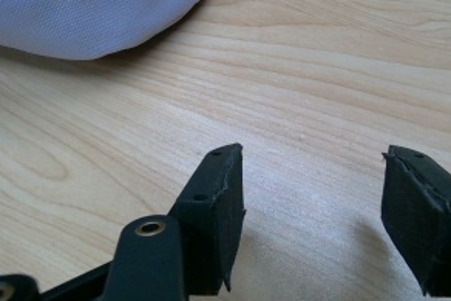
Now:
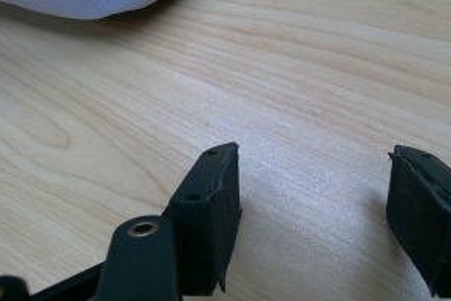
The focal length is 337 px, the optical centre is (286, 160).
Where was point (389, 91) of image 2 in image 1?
[370, 116]
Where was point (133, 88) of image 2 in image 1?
[127, 121]
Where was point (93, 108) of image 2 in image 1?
[89, 141]
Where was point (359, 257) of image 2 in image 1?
[345, 275]
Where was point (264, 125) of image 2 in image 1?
[253, 152]
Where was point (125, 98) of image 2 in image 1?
[120, 130]
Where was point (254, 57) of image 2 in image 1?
[241, 88]
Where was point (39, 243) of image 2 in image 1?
[37, 273]
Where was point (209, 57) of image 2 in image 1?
[199, 89]
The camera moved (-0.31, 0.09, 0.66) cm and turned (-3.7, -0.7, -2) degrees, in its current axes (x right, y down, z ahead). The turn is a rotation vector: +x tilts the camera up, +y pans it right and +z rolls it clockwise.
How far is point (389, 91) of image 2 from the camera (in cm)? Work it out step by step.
Match in image 1: (370, 116)
Lens distortion: small
Corrected for the turn = (370, 116) rotated by (3.7, 0.7, 2) degrees = (377, 97)
Parallax in x = 377 − 389 = -12 px
Pixels from centre = 377 − 286 = 91 px
Depth = (focal length × move right − pixels from centre × move ahead) ÷ parallax = (337 × (-0.31) − 91 × 0.66) ÷ (-12) = (-104.47 − 60.06) ÷ (-12) = -164.53 ÷ (-12) = 13.7 cm
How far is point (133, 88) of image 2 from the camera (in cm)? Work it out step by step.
Match in image 1: (127, 121)
Lens distortion: small
Corrected for the turn = (127, 121) rotated by (3.7, 0.7, 2) degrees = (132, 94)
Parallax in y = 94 − 88 = 6 px, too small to triangulate
Estimated depth ≈ 13.3 cm
